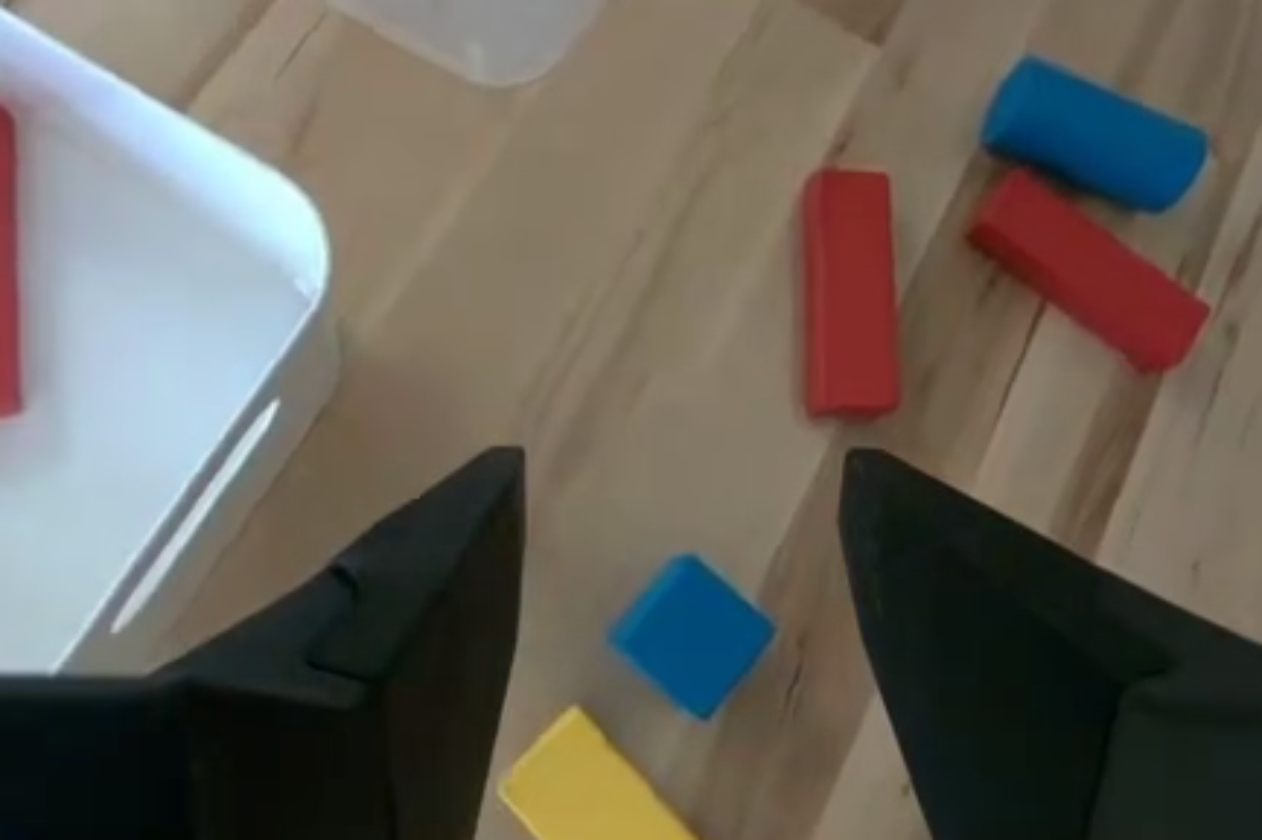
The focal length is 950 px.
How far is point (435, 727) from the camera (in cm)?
6.5
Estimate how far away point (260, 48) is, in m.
0.30
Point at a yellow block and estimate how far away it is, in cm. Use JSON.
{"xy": [593, 783], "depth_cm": 24.9}
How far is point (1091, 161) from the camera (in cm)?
30.4
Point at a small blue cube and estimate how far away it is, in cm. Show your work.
Location: (692, 634)
Opposite edges: (640, 592), (742, 678)
Size in pixels = √((742 - 640)² + (678 - 592)²) = 133 px
Real size ≈ 3.4 cm
Depth = focal length · real size / size in pixels = 950 · 3.4 / 133 = 24.3 cm
